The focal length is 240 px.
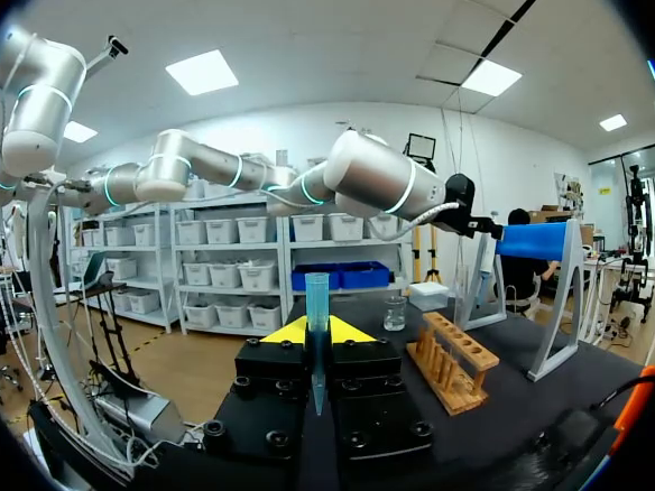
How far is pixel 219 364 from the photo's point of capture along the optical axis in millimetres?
1608

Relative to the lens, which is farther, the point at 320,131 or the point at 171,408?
the point at 320,131

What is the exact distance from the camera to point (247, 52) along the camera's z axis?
57.59 inches

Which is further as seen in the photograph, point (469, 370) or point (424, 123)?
point (424, 123)

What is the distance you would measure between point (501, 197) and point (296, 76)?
9.845ft

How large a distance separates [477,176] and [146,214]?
4.294 m

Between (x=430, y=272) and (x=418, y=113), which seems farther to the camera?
(x=418, y=113)

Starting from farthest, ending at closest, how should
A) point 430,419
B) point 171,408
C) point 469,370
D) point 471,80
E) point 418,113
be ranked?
point 418,113 > point 471,80 > point 171,408 > point 469,370 > point 430,419

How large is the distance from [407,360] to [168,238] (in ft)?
9.295

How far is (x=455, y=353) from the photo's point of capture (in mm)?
376

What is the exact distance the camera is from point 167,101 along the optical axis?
6.250 feet

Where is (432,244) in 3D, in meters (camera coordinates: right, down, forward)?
(1.023, 0.003, 2.153)

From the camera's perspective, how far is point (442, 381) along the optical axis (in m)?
0.311

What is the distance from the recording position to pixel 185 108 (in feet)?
7.097

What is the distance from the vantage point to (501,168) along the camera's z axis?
100.79 inches

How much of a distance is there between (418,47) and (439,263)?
231.6cm

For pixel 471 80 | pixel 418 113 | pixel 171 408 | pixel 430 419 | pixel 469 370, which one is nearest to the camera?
pixel 430 419

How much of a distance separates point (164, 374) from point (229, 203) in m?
1.618

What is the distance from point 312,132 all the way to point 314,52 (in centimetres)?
103.6

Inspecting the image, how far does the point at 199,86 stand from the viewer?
178.2 cm

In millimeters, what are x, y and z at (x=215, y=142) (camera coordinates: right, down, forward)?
(-1395, -1273, 2525)

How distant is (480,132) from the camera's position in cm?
254.0

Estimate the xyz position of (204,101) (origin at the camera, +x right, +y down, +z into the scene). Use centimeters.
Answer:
(-144.3, -168.3, 213.1)
